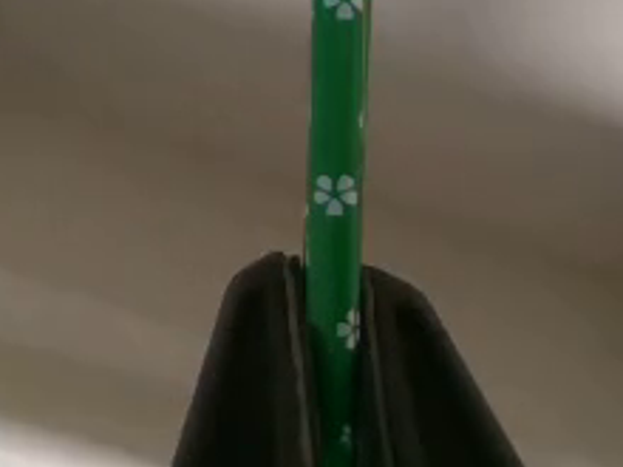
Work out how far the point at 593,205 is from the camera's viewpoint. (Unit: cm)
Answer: The camera is separated from the point at 593,205 by 37.8 centimetres.
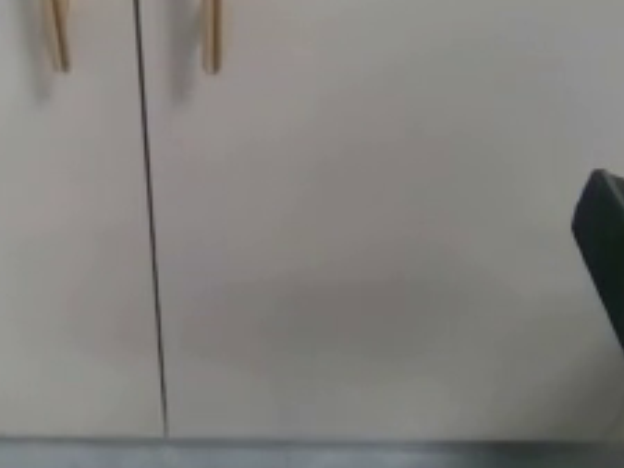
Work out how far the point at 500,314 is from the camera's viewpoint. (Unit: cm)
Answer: The camera is separated from the point at 500,314 by 70.2 centimetres.
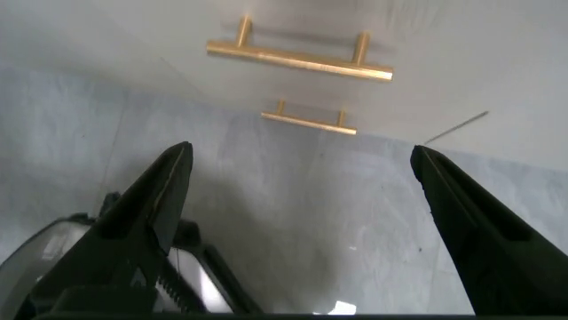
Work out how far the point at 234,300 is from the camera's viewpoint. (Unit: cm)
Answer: The camera is separated from the point at 234,300 by 42.7 centimetres.
